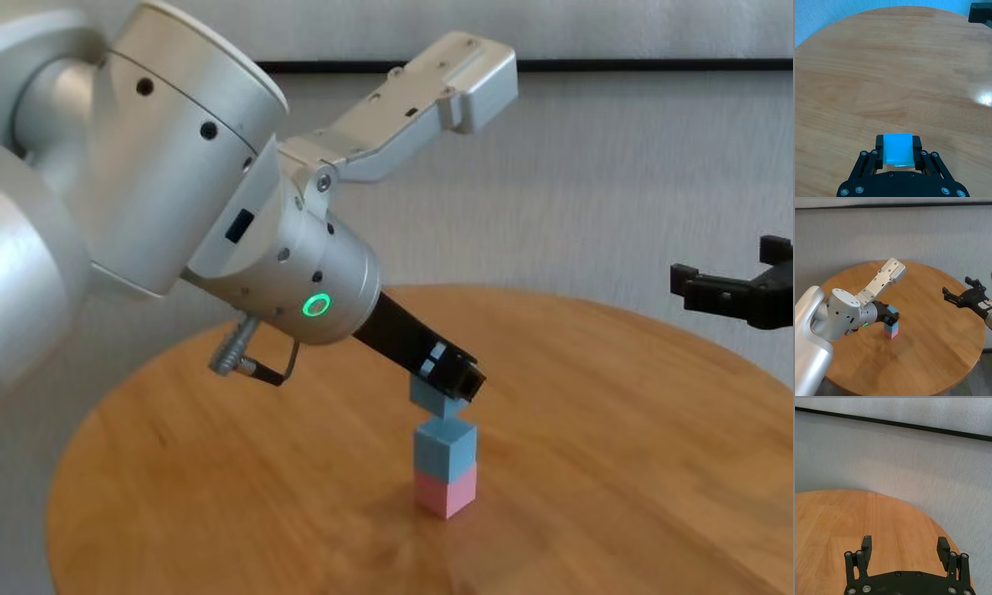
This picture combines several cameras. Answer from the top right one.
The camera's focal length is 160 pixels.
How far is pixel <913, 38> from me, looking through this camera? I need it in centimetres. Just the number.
36.4
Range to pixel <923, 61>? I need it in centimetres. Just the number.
33.4
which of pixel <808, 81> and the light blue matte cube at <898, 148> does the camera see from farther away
pixel <808, 81>
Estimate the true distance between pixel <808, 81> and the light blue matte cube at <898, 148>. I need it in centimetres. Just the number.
29.4
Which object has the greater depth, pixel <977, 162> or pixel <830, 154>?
pixel <830, 154>
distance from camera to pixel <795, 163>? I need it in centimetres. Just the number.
27.9
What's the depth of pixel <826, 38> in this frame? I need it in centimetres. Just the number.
40.9
